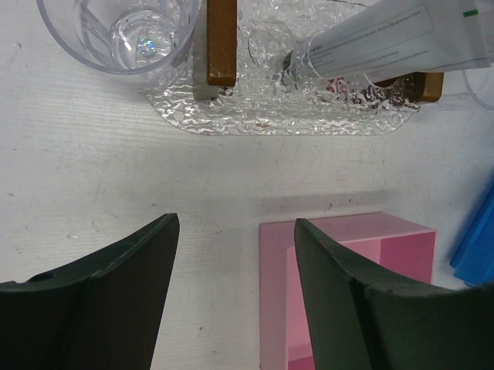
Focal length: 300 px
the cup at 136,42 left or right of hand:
Left.
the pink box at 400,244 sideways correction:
7 in to the right.
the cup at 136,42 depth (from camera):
10 in.
